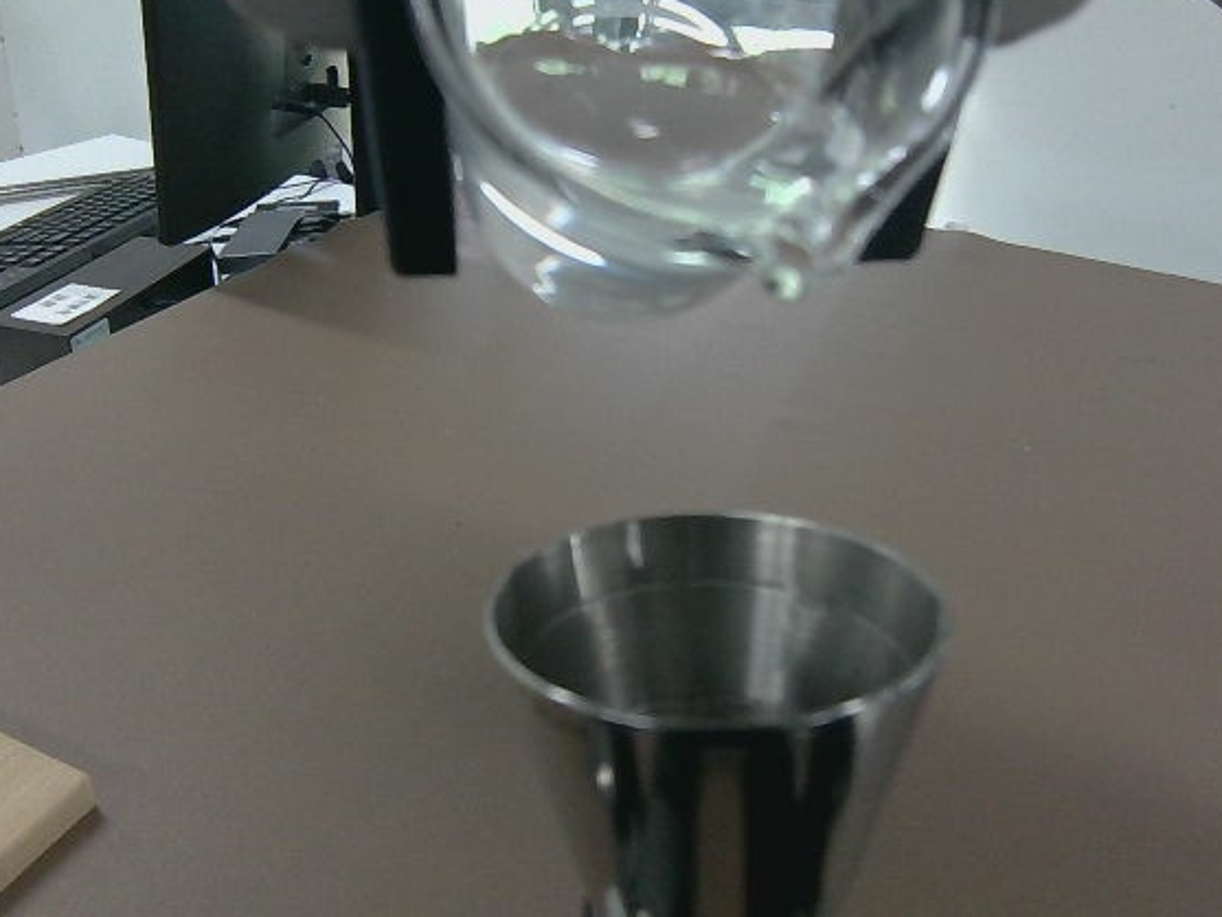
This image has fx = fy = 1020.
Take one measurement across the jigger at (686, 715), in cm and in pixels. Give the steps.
True span ≈ 4.3 cm
Edge pixels: (532, 715), (915, 715)
Apparent span = 915 - 532 = 383 px
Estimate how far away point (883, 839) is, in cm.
42.6
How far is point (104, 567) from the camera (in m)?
0.533
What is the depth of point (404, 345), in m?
0.801
